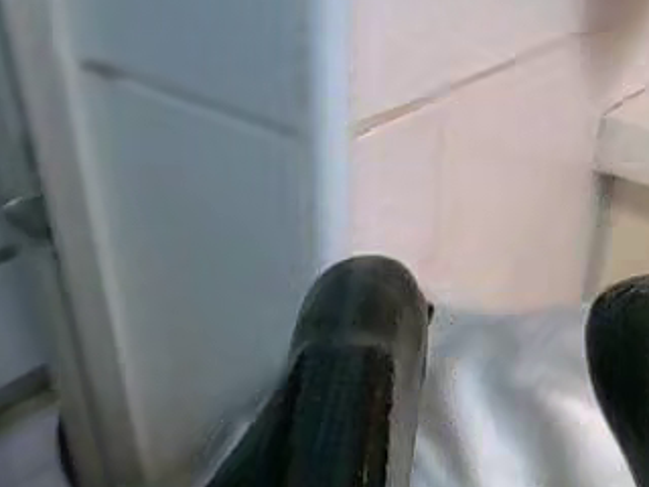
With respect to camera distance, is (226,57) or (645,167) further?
(645,167)

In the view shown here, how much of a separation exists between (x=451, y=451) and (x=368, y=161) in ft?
0.427

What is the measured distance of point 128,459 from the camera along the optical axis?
0.471 m

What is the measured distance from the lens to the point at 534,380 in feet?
0.619

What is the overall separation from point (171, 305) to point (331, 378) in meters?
0.331

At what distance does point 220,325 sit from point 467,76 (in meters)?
0.155

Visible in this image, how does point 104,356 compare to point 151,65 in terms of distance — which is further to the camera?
point 104,356

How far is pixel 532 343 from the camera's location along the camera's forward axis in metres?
0.198

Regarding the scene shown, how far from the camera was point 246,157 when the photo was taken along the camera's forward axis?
0.316m

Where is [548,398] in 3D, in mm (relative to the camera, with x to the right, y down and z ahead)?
(51, 36, 183)

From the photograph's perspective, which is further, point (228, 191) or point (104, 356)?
point (104, 356)

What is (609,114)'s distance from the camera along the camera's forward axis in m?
0.439

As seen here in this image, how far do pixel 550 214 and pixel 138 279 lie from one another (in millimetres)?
214

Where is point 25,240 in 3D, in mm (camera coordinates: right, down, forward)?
(-141, -1, 413)

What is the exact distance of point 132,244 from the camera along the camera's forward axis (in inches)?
15.42

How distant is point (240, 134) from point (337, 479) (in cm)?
26.1

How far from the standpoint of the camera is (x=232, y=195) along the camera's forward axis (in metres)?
0.332

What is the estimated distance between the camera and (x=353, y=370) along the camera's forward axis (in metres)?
0.071

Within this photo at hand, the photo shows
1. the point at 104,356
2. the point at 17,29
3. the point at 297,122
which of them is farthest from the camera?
the point at 104,356

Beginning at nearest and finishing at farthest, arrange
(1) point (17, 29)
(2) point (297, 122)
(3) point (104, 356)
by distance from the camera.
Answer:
(2) point (297, 122) → (1) point (17, 29) → (3) point (104, 356)

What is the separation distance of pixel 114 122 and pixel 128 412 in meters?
0.170

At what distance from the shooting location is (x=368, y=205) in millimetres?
308

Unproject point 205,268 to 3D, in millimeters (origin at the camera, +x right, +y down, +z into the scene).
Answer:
(-51, 11, 364)
